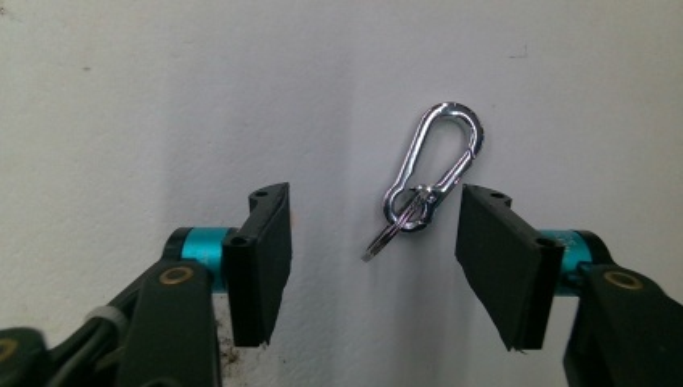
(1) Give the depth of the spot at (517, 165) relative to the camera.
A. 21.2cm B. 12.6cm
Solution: B
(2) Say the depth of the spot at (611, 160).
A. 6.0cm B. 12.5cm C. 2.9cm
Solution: B
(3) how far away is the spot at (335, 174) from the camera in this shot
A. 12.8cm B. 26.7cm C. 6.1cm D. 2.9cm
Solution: A
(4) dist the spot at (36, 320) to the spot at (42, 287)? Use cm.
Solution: 1.2cm
